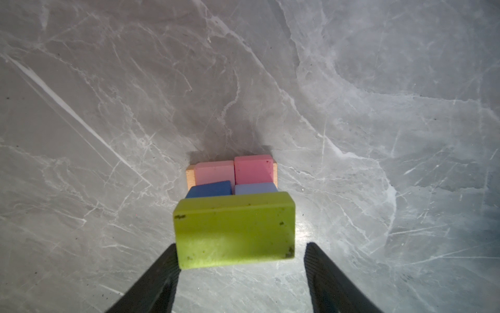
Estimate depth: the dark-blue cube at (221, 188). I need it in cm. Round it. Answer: about 12cm
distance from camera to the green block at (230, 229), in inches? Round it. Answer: about 3in
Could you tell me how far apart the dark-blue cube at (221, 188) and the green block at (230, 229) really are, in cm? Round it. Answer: about 3cm
